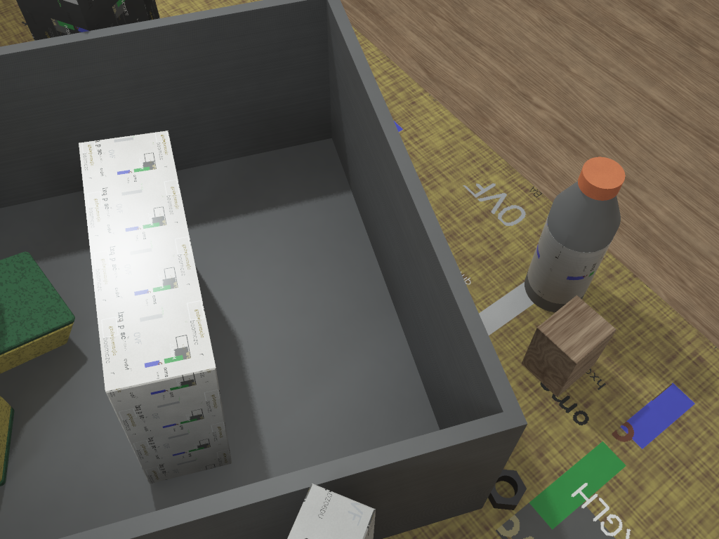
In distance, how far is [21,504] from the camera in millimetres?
532

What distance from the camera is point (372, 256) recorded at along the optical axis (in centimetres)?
65.5

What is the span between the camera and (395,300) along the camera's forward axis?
0.613 metres

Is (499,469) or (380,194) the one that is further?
(380,194)

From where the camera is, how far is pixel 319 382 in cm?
58.6

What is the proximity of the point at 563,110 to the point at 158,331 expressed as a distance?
169.2cm

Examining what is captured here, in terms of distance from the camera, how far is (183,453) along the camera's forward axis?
507 mm

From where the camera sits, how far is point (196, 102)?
64.7 centimetres

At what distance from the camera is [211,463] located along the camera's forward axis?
53.7cm

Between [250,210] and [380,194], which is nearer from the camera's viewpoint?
[380,194]

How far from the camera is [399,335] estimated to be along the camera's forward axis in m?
0.611

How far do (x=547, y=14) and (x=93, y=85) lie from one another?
1824 millimetres

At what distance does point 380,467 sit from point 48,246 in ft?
1.398

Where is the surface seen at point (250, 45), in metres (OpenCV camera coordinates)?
(-0.093, -0.191, 0.615)

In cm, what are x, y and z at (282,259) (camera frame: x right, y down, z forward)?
(-7.0, -0.9, 65.3)

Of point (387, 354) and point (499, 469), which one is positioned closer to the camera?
point (499, 469)

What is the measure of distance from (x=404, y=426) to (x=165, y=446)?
184mm
